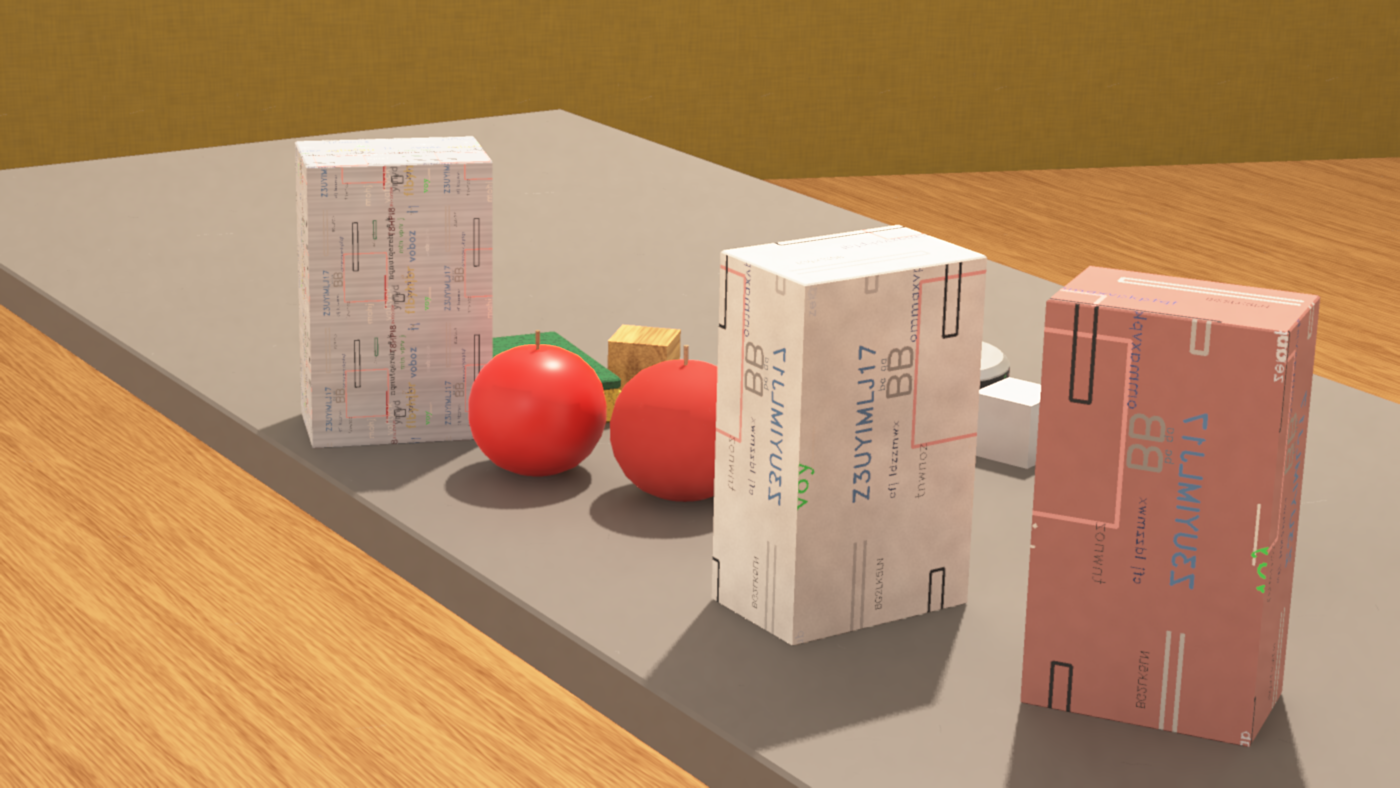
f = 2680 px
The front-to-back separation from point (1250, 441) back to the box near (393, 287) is 35.3 centimeters.
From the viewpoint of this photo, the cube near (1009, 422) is 143.7 centimeters away.
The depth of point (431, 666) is 284.6 centimeters.
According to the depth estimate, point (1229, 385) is 106.8 centimeters from the camera.
